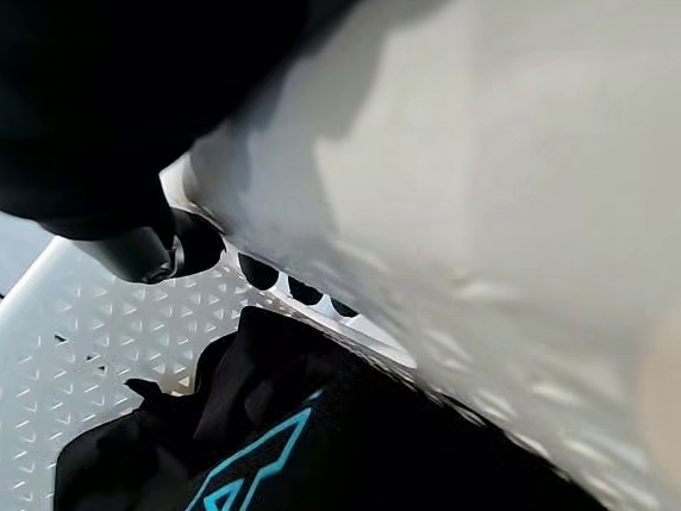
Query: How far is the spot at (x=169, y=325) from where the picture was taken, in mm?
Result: Roughly 188 millimeters.
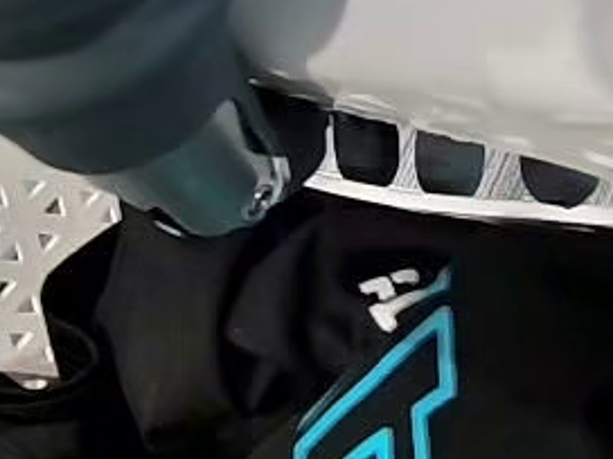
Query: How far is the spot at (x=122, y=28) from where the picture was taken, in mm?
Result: Roughly 69 millimeters.
